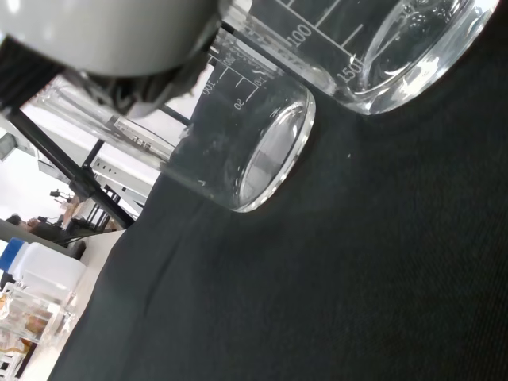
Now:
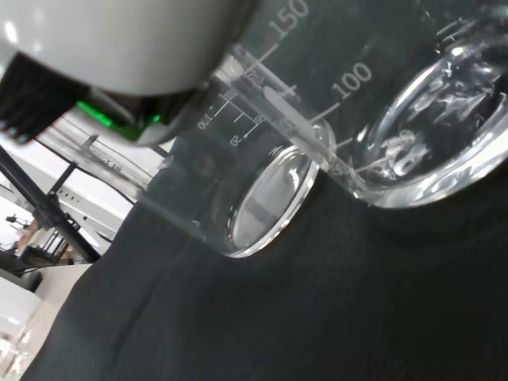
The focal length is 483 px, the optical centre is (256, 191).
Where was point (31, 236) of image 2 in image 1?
[74, 208]
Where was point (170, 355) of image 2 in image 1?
[190, 301]
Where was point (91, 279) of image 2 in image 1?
[125, 243]
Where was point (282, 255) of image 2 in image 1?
[280, 206]
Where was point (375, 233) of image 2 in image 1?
[352, 179]
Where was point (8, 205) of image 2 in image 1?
[50, 181]
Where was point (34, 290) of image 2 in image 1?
[79, 258]
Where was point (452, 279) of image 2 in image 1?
[406, 212]
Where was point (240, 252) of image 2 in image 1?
[247, 206]
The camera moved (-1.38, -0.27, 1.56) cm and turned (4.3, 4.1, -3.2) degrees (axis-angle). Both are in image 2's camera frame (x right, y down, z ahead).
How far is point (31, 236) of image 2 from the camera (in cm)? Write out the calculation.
Same point in image 1: (74, 208)
Lens distortion: small
Corrected for the turn = (74, 208) rotated by (-4.3, -4.1, 3.2) degrees = (31, 234)
Shift in y = 234 - 236 = -2 px, too small to triangulate
Estimated depth ~ 318.6 cm
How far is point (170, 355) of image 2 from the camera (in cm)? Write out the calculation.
Same point in image 1: (190, 301)
Lens distortion: small
Corrected for the turn = (190, 301) rotated by (-4.3, -4.1, 3.2) degrees = (145, 337)
Shift in x = 145 - 170 = -25 px
Pixels from centre = 145 - 256 = -111 px
Depth = (focal length * move right - pixels from centre * move ahead) / shift = (483 * (-1.38) - (-111) * 1.56) / (-25) = (-666.54 - (-173.16)) / (-25) = -493.38 / (-25) = 19.7 cm
